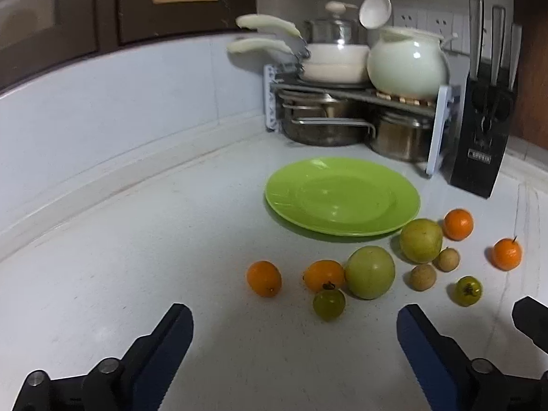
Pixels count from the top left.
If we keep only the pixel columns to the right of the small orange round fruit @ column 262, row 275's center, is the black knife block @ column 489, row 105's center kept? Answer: Yes
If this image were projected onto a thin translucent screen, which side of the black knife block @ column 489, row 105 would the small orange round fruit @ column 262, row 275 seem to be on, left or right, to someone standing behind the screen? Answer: Right
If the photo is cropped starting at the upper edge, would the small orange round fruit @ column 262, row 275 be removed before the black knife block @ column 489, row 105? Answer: No
